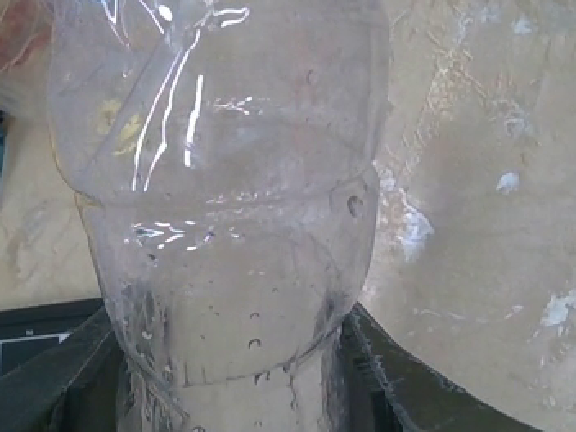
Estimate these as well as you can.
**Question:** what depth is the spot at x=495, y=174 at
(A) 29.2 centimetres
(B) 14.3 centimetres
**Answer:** (A) 29.2 centimetres

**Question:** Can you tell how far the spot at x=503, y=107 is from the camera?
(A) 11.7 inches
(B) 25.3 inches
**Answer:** (A) 11.7 inches

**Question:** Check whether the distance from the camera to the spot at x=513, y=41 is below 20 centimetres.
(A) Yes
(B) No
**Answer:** (B) No

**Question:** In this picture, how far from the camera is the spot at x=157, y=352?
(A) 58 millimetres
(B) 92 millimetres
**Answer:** (B) 92 millimetres

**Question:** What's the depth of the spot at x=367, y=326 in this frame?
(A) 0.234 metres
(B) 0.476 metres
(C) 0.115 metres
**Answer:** (C) 0.115 metres

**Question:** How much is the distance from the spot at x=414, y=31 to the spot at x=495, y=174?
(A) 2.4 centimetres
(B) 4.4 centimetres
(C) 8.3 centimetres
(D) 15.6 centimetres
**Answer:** (C) 8.3 centimetres

